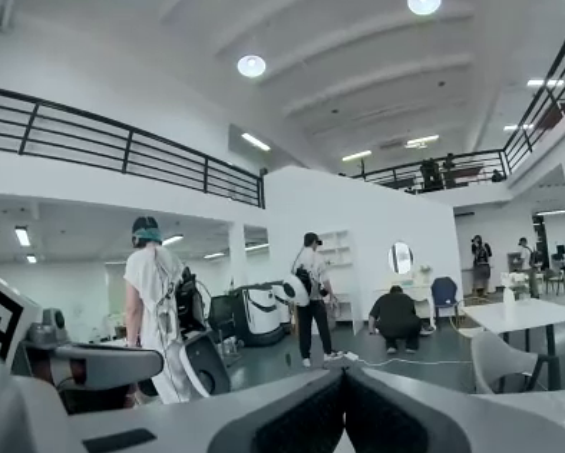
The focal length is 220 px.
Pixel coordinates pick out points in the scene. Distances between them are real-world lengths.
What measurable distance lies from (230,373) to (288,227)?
9.898 feet

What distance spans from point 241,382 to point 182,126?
448.6 cm

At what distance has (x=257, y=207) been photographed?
5133 millimetres

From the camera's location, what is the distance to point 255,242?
663.0 cm

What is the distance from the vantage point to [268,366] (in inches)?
102.22

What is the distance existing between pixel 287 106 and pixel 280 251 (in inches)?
176.77

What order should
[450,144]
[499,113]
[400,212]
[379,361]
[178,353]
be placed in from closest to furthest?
[178,353] → [379,361] → [400,212] → [499,113] → [450,144]

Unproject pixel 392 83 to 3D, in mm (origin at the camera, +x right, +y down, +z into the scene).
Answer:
(2741, -4115, 5060)

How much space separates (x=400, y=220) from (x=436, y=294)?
1.467m

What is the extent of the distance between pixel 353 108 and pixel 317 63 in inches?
71.63

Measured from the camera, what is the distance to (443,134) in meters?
6.156

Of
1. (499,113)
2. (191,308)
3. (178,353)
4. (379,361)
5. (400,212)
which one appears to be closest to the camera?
(178,353)

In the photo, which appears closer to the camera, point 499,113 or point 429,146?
point 499,113

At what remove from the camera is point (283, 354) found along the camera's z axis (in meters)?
2.915

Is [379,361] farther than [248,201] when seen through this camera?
No

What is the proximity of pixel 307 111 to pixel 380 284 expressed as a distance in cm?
563.1

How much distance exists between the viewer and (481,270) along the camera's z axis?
3741 millimetres

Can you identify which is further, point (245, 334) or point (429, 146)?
point (429, 146)

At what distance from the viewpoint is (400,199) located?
11.557ft

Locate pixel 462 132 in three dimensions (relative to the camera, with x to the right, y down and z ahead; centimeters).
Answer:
(605.8, -369.6, 578.7)

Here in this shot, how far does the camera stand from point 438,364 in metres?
1.597

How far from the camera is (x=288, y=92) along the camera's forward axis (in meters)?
5.931

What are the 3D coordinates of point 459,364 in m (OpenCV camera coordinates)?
(1.784, 1.438, 1.447)
